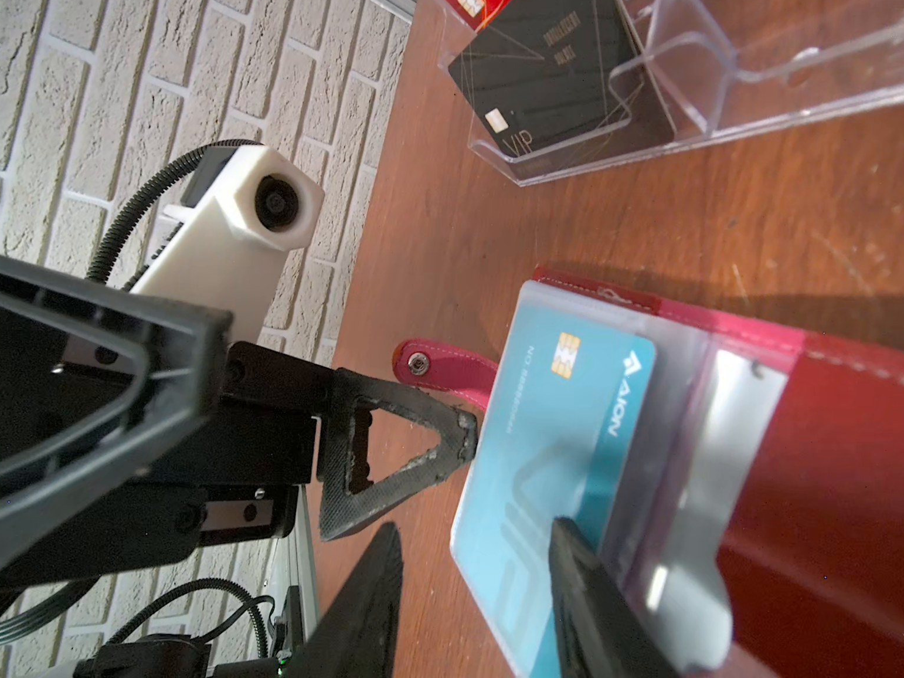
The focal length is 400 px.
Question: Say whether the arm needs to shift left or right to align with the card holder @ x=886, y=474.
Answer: Right

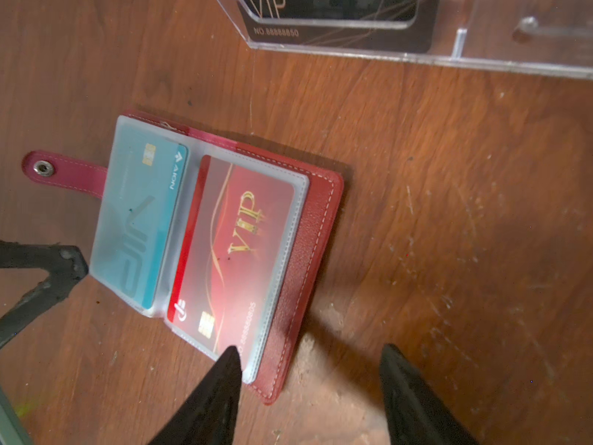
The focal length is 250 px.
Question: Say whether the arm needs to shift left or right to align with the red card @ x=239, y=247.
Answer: Left

